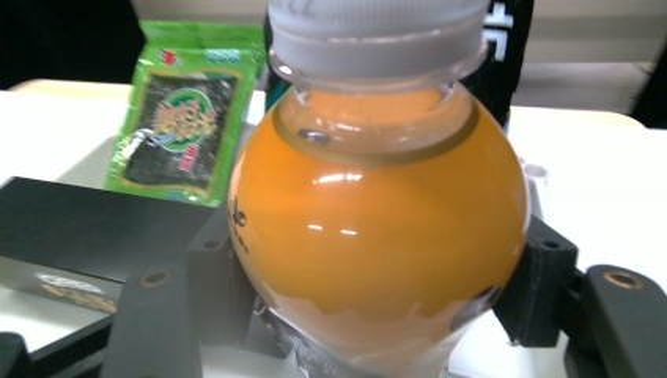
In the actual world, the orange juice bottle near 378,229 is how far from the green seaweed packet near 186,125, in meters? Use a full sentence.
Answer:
The Euclidean distance from the orange juice bottle near 378,229 to the green seaweed packet near 186,125 measures 0.239 meters.
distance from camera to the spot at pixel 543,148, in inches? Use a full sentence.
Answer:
Seen from the camera, the spot at pixel 543,148 lies at a depth of 10.7 inches.
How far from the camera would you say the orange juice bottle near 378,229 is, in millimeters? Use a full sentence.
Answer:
Relative to the camera, the orange juice bottle near 378,229 sits at a depth of 52 millimeters.
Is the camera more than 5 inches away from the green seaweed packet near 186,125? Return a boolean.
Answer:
true
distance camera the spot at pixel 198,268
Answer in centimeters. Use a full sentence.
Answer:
The distance between the lens and the spot at pixel 198,268 is 6.9 centimeters.
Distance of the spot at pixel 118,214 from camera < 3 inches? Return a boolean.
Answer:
false
